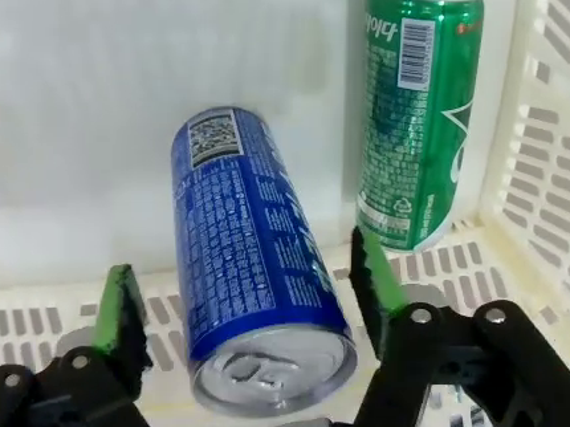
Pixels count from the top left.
### What does the blue can at [252, 260] measure across?
about 4.8 centimetres

